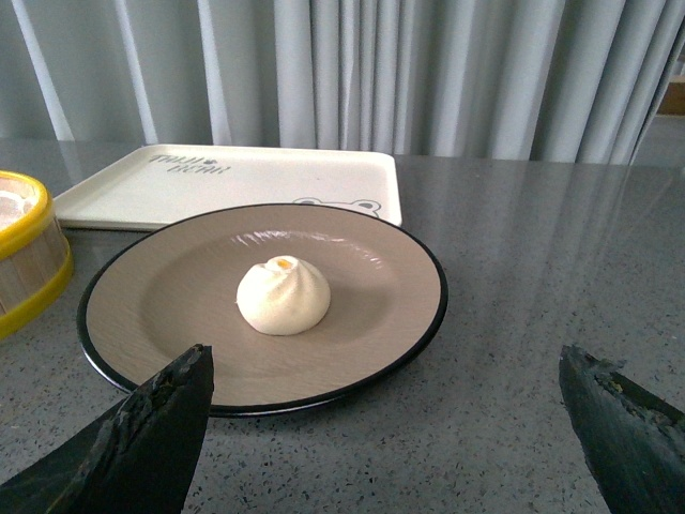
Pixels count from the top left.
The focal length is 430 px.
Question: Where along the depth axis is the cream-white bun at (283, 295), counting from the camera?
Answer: The cream-white bun at (283, 295) sits about 254 mm away.

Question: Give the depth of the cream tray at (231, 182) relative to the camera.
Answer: Its depth is about 559 mm.

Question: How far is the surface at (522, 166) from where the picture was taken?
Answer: Approximately 660 mm.

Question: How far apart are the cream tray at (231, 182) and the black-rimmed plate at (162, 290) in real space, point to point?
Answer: Straight line: 299 mm.

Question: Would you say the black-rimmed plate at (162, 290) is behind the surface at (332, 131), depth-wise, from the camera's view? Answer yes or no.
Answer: no

